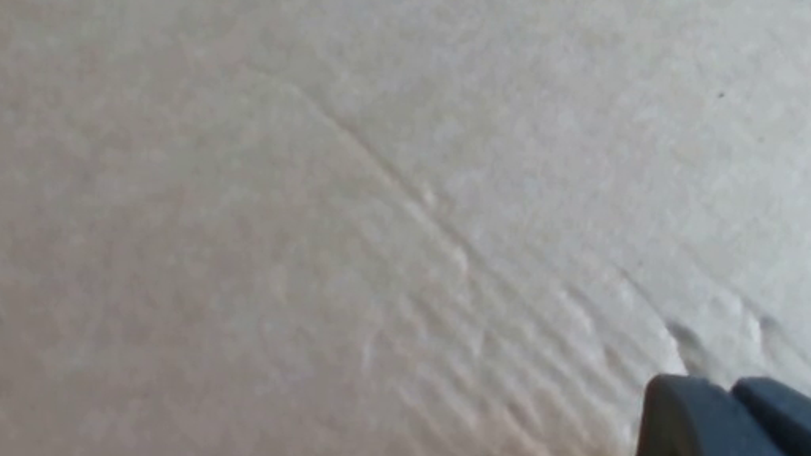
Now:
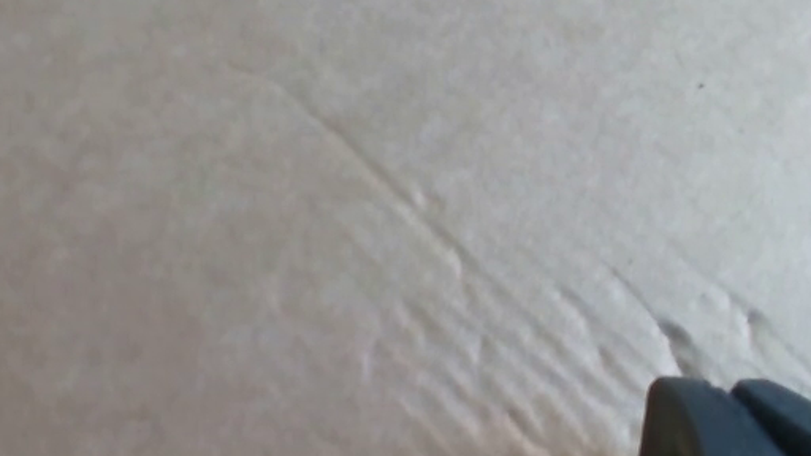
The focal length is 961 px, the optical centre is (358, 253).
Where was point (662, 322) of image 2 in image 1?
[671, 324]
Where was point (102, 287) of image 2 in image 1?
[114, 271]
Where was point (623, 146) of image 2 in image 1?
[638, 152]
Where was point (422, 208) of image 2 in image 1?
[431, 206]
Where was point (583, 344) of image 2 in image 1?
[588, 343]
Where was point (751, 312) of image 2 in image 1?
[764, 318]
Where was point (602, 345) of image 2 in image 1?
[607, 345]
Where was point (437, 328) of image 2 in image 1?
[440, 322]
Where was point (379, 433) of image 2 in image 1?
[376, 420]
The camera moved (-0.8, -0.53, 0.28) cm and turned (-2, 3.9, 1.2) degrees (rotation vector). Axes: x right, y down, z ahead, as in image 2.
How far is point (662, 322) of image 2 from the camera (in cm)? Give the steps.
In image 1: (671, 324)
Lens distortion: small
With the camera's turn undone = (671, 324) rotated by (2, -3.9, -1.2) degrees = (601, 284)
Shift in x = 601 - 662 = -61 px
Pixels from centre = 601 - 358 = 243 px
Depth = (focal length * move right - pixels from centre * move ahead) / shift = (961 * (-0.8) - 243 * 0.28) / (-61) = (-768.8 - 68.04) / (-61) = -836.84 / (-61) = 13.7 cm
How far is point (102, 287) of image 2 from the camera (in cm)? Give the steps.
In image 1: (114, 271)
Lens distortion: small
With the camera's turn undone = (114, 271) rotated by (2, -3.9, -1.2) degrees = (43, 243)
Shift in x = 43 - 102 = -59 px
Pixels from centre = 43 - 358 = -315 px
Depth = (focal length * move right - pixels from centre * move ahead) / shift = (961 * (-0.8) - (-315) * 0.28) / (-59) = (-768.8 - (-88.2)) / (-59) = -680.6 / (-59) = 11.5 cm
